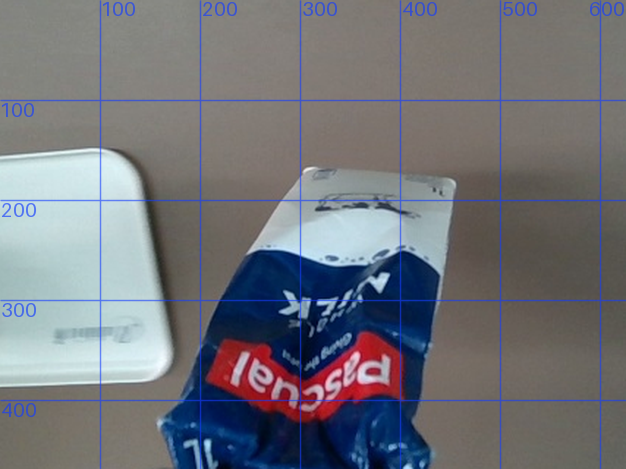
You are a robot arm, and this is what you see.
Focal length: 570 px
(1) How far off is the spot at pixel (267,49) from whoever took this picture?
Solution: Approximately 451 mm
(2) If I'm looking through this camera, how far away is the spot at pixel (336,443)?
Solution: Approximately 120 mm
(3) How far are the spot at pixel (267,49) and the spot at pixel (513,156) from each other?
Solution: Approximately 213 mm
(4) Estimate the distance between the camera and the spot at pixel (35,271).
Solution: Approximately 531 mm
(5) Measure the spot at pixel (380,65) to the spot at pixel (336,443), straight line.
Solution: Approximately 371 mm
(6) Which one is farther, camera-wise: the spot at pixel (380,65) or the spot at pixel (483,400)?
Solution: The spot at pixel (483,400)
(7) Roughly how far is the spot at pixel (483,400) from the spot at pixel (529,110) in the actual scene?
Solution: Approximately 262 mm
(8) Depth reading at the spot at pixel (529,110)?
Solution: Approximately 436 mm
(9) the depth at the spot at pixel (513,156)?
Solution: Approximately 447 mm
